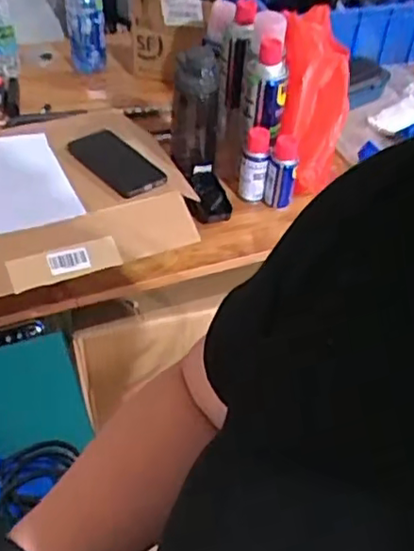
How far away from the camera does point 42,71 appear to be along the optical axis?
1188mm

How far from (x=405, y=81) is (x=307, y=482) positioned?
3.603 feet

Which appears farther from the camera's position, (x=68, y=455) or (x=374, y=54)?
(x=374, y=54)

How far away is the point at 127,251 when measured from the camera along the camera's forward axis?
0.847m

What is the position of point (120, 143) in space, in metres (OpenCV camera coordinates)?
(-0.133, -0.202, 0.972)

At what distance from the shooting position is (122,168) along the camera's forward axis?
3.243 feet

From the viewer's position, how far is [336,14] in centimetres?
125.7

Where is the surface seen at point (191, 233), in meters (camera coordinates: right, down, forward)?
(-0.021, -0.059, 0.880)

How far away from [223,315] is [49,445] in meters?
0.367

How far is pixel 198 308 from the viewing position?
1.012 metres

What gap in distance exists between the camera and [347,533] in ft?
1.153

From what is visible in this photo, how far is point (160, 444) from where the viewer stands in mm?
405

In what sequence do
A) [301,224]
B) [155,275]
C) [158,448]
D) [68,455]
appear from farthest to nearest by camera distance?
[155,275] → [68,455] → [158,448] → [301,224]

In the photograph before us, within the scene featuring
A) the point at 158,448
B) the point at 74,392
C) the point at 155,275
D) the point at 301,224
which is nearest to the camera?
the point at 301,224

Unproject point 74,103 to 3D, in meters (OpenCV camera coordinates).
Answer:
(-0.244, -0.318, 1.175)

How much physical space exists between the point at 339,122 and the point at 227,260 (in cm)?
29.7

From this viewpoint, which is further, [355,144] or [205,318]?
[355,144]

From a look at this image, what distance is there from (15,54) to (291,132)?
1.789 feet

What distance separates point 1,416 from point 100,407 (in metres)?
0.338

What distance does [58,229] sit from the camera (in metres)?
0.823

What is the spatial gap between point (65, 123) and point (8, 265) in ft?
0.983

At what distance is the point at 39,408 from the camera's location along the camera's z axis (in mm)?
701
